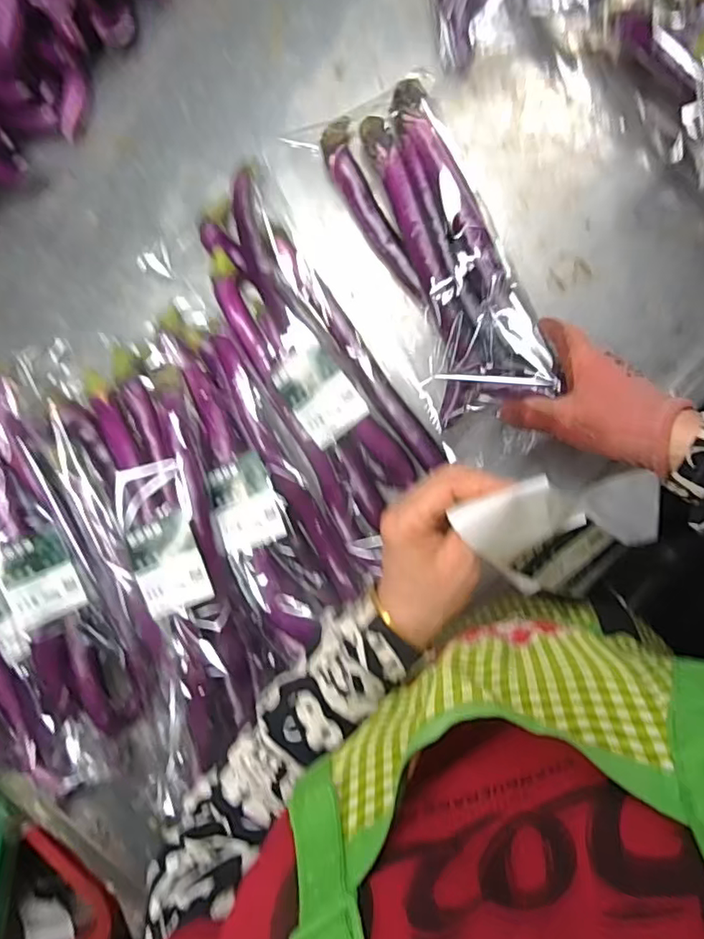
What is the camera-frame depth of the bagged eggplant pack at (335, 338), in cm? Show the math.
Edge pixels: (214, 210), (404, 487)
Physical span across the line of sight ≈ 31.1 cm
Apparent span = √((404 − 214)² + (487 − 210)²) = 336 px
Focal length ≈ 570 px
Distance from the camera = focal length × physical span / apparent span = 570 × 31.1 / 336 = 52.8 cm
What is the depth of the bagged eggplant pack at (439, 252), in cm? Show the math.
Edge pixels: (398, 82), (555, 396)
Physical span across the line of sight ≈ 31.1 cm
Apparent span = √((555 − 398)² + (396 − 82)²) = 351 px
Distance from the camera = focal length × physical span / apparent span = 570 × 31.1 / 351 = 50.5 cm
